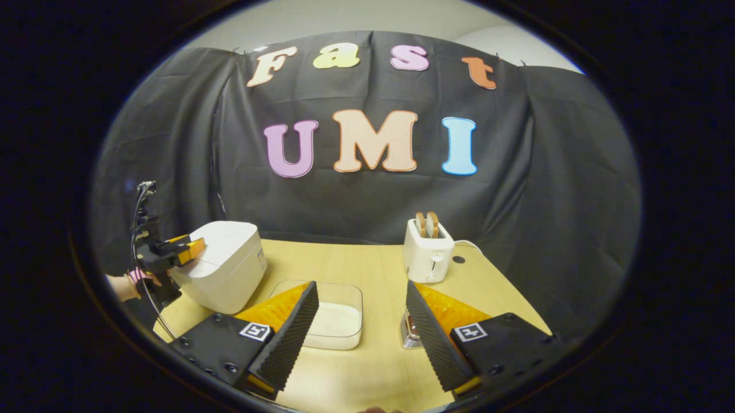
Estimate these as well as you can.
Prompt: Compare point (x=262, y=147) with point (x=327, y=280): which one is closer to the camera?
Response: point (x=327, y=280)

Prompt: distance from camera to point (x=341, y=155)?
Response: 72.8 cm

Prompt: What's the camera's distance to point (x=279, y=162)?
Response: 73.7 cm

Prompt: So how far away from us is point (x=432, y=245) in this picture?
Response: 46.0 cm

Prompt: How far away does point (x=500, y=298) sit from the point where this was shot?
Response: 38.6 cm

